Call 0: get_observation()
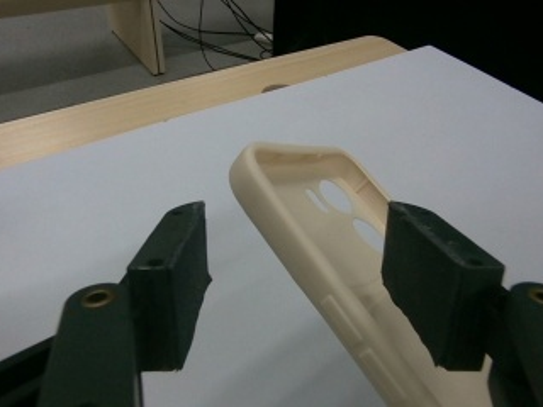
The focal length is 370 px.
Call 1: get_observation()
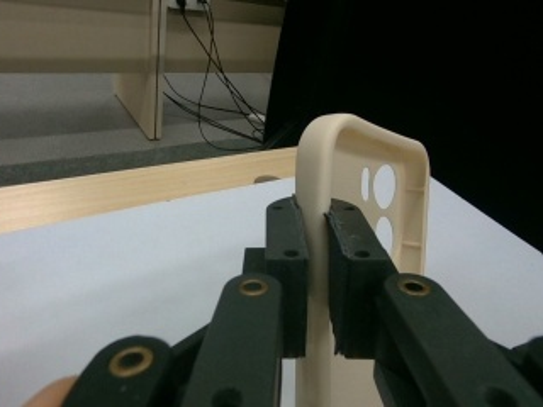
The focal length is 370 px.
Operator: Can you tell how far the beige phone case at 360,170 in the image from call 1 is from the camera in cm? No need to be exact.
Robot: The camera sees the beige phone case at 360,170 in the image from call 1 at a depth of 18 centimeters.
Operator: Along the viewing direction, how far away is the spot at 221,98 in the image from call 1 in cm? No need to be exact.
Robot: From where the picture was taken, the spot at 221,98 in the image from call 1 is about 225 centimeters away.
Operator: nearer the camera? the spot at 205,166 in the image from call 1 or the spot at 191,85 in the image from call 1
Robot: For the spot at 205,166 in the image from call 1 versus the spot at 191,85 in the image from call 1, closer to the camera is the spot at 205,166 in the image from call 1.
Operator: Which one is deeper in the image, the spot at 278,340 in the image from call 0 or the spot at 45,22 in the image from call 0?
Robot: Of the spot at 45,22 in the image from call 0 and the spot at 278,340 in the image from call 0, the camera is farther from the spot at 45,22 in the image from call 0.
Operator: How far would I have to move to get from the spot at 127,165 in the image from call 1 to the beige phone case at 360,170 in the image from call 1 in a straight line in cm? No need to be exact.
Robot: distance from the spot at 127,165 in the image from call 1 to the beige phone case at 360,170 in the image from call 1 is roughly 156 centimeters
